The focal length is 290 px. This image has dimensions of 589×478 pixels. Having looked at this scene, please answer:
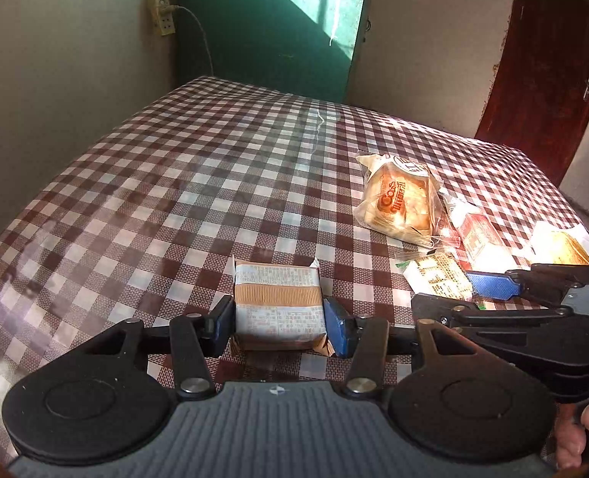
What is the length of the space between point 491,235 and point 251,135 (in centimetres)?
29.2

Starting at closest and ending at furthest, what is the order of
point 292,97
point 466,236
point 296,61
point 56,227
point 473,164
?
point 56,227, point 466,236, point 473,164, point 292,97, point 296,61

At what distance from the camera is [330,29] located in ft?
2.047

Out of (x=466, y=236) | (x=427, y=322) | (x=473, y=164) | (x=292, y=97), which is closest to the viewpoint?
(x=427, y=322)

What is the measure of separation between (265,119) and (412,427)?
40.0 centimetres

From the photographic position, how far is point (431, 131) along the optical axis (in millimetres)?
487

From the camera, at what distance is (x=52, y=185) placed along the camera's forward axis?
199 millimetres

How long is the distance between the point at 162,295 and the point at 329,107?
1.443 ft

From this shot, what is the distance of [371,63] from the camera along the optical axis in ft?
4.231

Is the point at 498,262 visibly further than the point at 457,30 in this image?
No

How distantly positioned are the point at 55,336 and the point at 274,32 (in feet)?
2.823

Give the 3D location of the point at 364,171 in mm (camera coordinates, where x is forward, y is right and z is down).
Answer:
(299, 78, -73)

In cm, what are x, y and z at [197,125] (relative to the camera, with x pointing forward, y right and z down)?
(33.7, -12.7, -15.0)

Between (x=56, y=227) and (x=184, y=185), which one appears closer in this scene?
(x=56, y=227)

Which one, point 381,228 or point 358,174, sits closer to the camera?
point 381,228

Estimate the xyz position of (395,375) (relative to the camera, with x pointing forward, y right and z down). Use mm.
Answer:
(143, 59, 79)

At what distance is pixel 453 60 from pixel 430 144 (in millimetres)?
1302

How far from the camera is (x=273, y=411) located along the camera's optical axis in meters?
0.052

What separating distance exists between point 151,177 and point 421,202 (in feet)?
0.791

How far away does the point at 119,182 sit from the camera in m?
0.223

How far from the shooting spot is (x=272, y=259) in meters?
0.197

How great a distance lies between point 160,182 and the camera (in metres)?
0.234

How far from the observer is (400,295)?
0.625 feet
